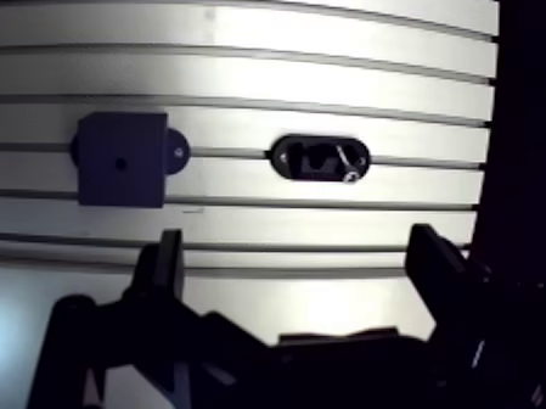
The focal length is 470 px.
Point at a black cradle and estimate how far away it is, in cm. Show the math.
Pixel: (302, 156)
Edges: (266, 156), (371, 160)
Apparent size = √((371 − 266)² + (160 − 156)²) = 105 px
True size ≈ 10.8 cm
Depth = focal length × true size ÷ apparent size = 470 × 10.8 ÷ 105 = 48.3 cm
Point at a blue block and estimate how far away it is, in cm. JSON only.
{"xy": [99, 180], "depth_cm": 39.3}
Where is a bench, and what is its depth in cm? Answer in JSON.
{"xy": [7, 66], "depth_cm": 42.9}
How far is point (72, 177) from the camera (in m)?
0.462
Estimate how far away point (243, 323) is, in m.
0.501
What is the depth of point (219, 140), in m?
0.460
